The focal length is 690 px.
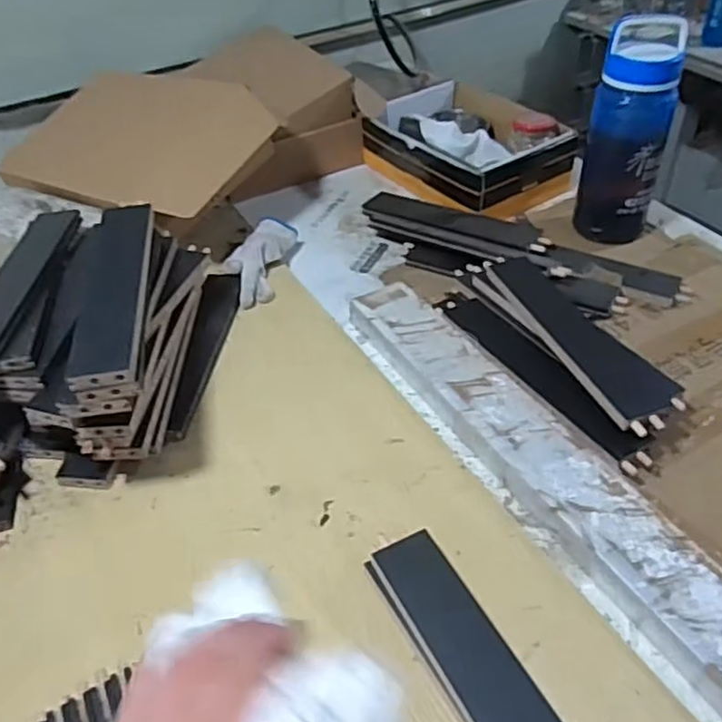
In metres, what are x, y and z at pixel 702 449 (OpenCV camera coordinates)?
(0.348, 0.090, 0.704)

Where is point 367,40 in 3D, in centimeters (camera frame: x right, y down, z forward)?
(1.5, -71.5, 153.8)

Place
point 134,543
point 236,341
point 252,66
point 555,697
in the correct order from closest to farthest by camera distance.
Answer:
point 555,697
point 134,543
point 236,341
point 252,66

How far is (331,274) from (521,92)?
1.126m

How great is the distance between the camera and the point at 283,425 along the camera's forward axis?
75.2 cm

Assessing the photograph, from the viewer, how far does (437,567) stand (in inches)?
22.68

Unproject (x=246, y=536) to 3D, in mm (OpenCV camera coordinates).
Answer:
(-108, 166, 648)

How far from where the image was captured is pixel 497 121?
3.943ft

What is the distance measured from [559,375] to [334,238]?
1.480 ft

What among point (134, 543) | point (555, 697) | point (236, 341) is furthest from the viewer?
point (236, 341)

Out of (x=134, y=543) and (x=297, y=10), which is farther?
(x=297, y=10)

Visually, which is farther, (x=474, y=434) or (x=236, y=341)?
(x=236, y=341)

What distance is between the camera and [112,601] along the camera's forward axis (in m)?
0.593

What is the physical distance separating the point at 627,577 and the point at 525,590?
0.084 meters

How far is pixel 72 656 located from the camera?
0.560 m

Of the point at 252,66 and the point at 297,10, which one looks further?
the point at 297,10

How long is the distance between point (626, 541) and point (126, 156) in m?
0.843

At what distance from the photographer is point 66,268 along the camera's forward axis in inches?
31.47

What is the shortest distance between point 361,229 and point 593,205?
343 mm

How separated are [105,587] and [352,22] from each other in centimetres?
131.4

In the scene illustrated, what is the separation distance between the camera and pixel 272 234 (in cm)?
97.6

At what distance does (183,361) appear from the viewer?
2.694ft

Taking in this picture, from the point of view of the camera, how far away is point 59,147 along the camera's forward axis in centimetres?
105.7
